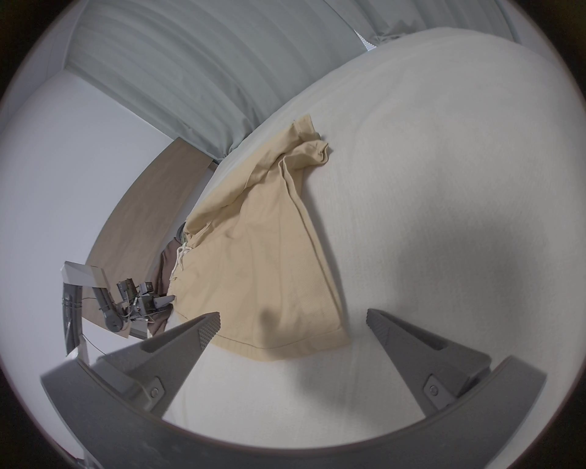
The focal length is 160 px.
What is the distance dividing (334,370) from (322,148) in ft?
0.66

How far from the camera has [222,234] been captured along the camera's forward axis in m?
0.28

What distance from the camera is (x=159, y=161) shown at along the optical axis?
3.016 ft

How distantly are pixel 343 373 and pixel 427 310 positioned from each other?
0.178 feet

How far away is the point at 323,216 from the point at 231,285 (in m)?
0.14

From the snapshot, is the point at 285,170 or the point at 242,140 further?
the point at 242,140

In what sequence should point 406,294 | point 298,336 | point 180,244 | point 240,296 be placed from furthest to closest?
point 180,244 → point 240,296 → point 298,336 → point 406,294

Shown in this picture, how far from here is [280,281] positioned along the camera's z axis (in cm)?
13.0

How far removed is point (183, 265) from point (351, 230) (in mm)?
408

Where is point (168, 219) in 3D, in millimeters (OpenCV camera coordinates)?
(-853, -108, 909)

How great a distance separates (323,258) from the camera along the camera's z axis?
11.1cm

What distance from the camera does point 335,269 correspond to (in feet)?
0.34

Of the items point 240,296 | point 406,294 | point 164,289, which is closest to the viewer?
point 406,294

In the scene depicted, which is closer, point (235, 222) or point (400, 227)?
point (400, 227)

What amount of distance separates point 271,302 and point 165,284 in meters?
0.52

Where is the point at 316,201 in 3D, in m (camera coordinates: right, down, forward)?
(0.023, -0.033, 0.151)

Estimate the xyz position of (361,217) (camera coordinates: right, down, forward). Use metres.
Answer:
(0.049, -0.012, 0.107)

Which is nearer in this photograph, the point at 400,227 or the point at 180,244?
the point at 400,227

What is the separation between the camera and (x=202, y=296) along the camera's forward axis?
0.735ft

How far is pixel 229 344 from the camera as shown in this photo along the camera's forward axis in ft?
0.46

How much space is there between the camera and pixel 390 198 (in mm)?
97

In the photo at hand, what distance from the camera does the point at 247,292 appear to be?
0.16 meters

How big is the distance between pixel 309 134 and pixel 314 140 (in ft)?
0.03
